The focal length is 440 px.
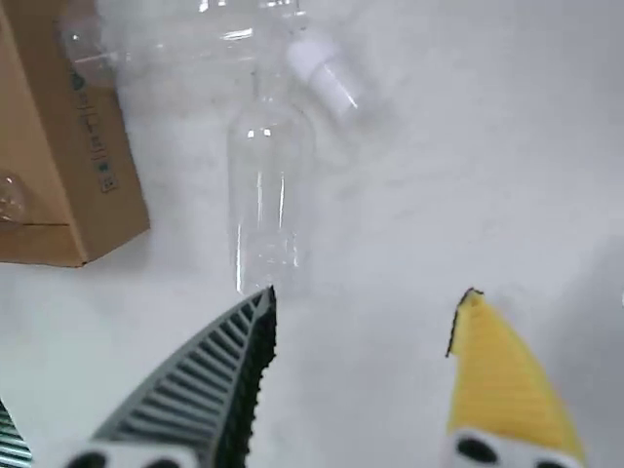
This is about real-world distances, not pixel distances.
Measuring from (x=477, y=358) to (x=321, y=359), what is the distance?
195mm

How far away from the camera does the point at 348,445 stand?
1.014ft

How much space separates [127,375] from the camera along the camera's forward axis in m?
0.369

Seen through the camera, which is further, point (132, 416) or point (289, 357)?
point (289, 357)

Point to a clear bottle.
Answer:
(268, 195)

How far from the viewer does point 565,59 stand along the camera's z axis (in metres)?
0.178

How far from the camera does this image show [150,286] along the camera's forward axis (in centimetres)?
31.9

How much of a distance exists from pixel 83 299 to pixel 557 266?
33.2 cm

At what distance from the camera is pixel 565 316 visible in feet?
0.715

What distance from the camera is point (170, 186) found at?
0.276 metres

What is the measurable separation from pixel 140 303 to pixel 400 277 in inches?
7.84

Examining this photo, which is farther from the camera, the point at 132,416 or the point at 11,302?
the point at 11,302

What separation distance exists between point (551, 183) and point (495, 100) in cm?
4.5

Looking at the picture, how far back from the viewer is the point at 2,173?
12.47 inches

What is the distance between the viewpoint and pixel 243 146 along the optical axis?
0.810 ft

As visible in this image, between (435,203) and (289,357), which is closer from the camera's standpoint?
(435,203)

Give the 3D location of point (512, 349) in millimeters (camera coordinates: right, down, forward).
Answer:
(46, 26, 102)

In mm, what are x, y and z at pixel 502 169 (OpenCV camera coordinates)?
(87, -30, 203)
